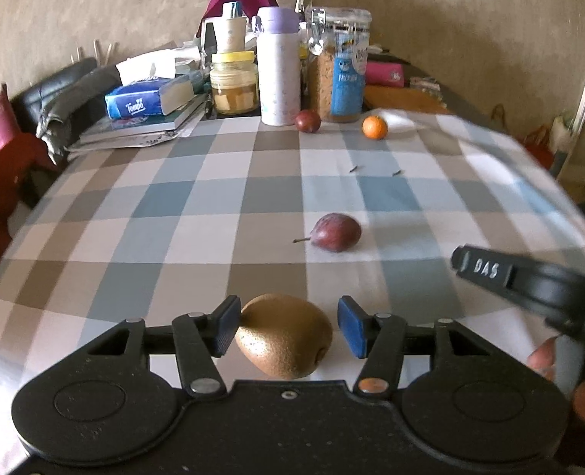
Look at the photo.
What's the distance to the spot at x=91, y=144 from the camera position?
It's 44.0cm away.
hey which is further back, the spot at x=454, y=75 or the spot at x=181, y=116
The spot at x=454, y=75 sits farther back.
The spot at x=338, y=340 to the spot at x=347, y=378, how far?
About 3.0cm.
Next: the spot at x=176, y=138 or the spot at x=347, y=378, which is closer to the camera?
The spot at x=347, y=378 is in front.
distance from the spot at x=176, y=138 to the spot at x=181, y=116?
approx 6.6cm
how far is it the spot at x=312, y=350 to the spot at x=91, y=144
I get 56.3cm.
In terms of depth, which comes first from the camera: the spot at x=312, y=350 or the spot at x=338, y=340?
That's the spot at x=312, y=350.
